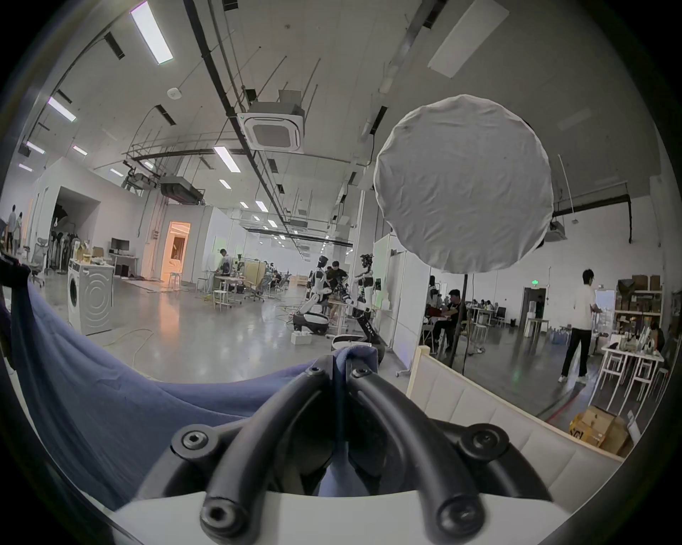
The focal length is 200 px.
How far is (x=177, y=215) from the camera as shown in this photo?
215.61 inches

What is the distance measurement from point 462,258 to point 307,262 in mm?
6434

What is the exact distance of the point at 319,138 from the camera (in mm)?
4830

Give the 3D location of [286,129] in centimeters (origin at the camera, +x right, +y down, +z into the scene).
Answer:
(-83.1, -218.1, 250.2)

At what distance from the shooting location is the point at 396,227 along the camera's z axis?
981 mm

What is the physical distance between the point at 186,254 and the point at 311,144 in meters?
5.439

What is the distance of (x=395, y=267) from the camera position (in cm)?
380.4

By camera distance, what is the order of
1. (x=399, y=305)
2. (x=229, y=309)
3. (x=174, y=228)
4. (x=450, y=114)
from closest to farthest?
(x=450, y=114) < (x=399, y=305) < (x=229, y=309) < (x=174, y=228)

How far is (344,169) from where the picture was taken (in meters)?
6.180

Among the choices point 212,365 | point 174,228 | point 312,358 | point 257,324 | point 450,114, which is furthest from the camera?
point 174,228

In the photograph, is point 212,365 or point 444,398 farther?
point 212,365

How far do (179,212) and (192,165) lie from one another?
1.730 meters

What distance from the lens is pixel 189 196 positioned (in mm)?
5210

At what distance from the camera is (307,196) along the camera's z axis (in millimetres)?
7565

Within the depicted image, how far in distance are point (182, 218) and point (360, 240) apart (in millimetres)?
6276

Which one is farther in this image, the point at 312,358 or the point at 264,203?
the point at 264,203

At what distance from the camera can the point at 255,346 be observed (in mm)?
2747

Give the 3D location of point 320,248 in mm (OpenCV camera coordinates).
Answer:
(-726, -871, 7111)

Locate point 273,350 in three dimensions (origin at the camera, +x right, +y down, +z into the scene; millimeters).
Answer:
(-1005, 1151, 2749)

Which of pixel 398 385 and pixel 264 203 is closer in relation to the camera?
pixel 398 385

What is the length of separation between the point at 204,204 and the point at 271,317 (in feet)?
16.299

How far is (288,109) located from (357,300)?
288.3 cm

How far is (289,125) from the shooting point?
239.3 centimetres
